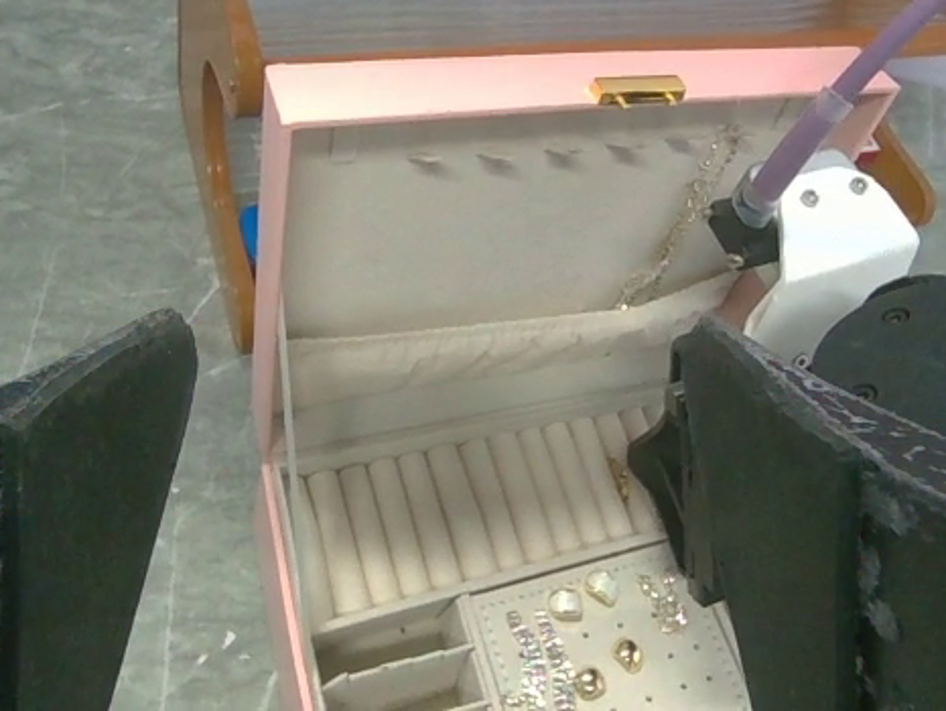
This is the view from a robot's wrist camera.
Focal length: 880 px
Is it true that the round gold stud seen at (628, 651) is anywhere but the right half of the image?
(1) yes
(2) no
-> 2
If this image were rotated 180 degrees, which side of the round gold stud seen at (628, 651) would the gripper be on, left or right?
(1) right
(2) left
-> 1
